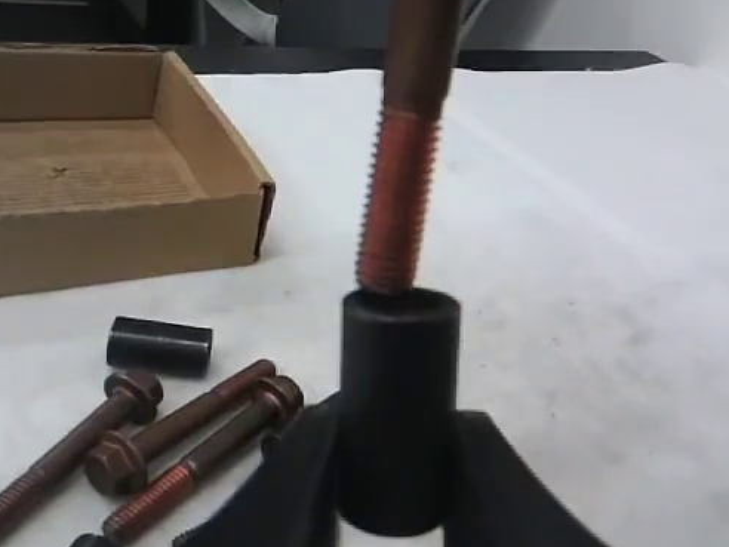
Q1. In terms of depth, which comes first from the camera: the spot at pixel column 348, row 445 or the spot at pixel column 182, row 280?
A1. the spot at pixel column 348, row 445

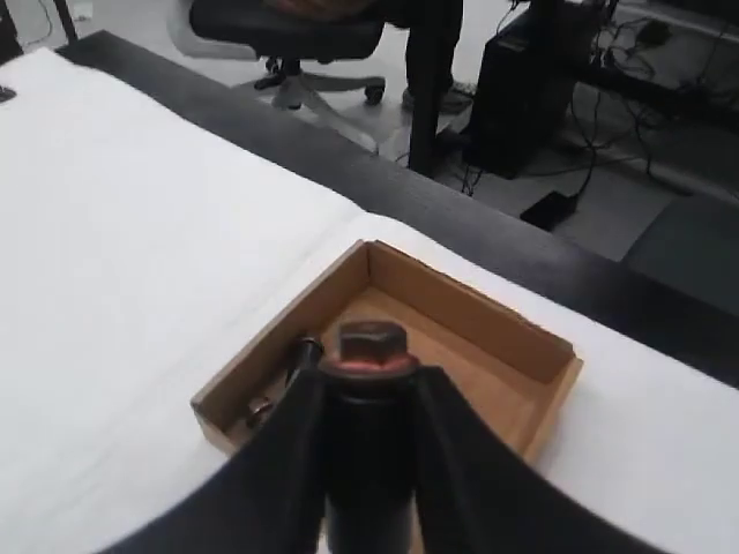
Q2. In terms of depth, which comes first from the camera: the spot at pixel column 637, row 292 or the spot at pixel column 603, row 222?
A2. the spot at pixel column 637, row 292

